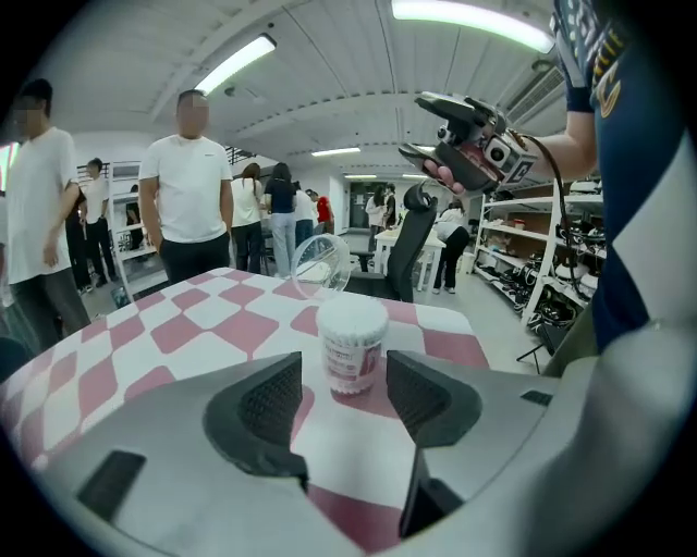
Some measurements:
Question: Find the distance between the spot at 241,337 and the camera. Answer in feet. Reply in plain English.
Answer: Approximately 0.6 feet.

Question: camera to the spot at 281,243 distance pls
Answer in feet. Reply in plain English.
Answer: About 6.9 feet.

Question: Please tell me the depth of the spot at 248,323 as seen from the camera. Answer in feet. Reply in plain English.
Answer: 0.7 feet.

Question: The spot at 280,243 to the spot at 281,368, how far (feet)? Reply in plain English.
Answer: Close to 7.4 feet.

Question: checking depth order, the spot at 280,243 or the spot at 376,180 nearer the camera? Reply in plain English.
Answer: The closer one is the spot at 280,243.

Question: Which one is closer up, the spot at 281,368 or the spot at 354,187? Reply in plain English.
Answer: That's the spot at 281,368.

